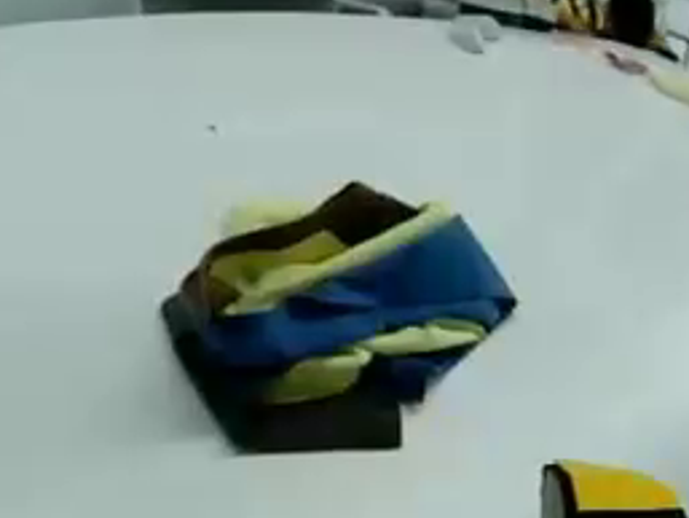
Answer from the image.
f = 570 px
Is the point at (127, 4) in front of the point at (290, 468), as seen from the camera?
No
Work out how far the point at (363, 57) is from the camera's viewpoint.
It's about 91.5cm away.
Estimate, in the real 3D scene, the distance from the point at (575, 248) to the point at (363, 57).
Straight line: 55.3cm.
